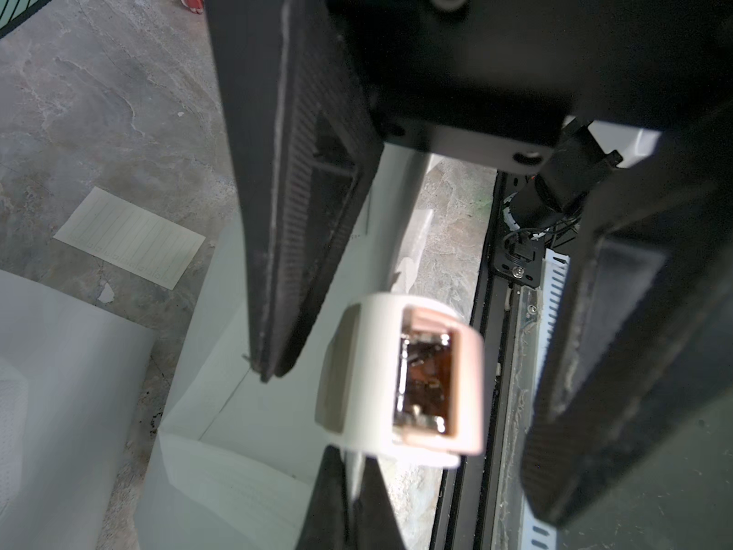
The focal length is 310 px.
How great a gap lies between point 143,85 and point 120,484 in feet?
1.481

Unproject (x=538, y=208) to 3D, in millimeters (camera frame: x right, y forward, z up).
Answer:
(217, 411, 80)

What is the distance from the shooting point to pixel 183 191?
0.364 meters

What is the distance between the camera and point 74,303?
20.2cm

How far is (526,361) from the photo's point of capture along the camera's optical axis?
15.30 inches

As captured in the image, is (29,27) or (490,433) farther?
(29,27)

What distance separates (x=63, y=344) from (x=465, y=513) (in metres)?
0.372

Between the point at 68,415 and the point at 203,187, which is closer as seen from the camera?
the point at 68,415

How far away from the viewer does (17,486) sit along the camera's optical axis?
15.9cm

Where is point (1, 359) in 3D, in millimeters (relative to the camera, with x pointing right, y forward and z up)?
(-200, 153, -43)

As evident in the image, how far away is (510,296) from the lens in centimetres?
42.2

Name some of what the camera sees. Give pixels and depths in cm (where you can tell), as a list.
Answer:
- loose receipt [130,236]: 32.9 cm
- stapler [396,376]

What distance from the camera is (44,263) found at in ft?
0.981

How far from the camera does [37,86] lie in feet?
1.204

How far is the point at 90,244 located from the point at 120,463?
0.215m

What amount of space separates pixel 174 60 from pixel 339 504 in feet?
1.860

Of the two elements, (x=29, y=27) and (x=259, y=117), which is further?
(x=29, y=27)

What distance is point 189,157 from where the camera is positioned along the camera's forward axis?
0.382 meters
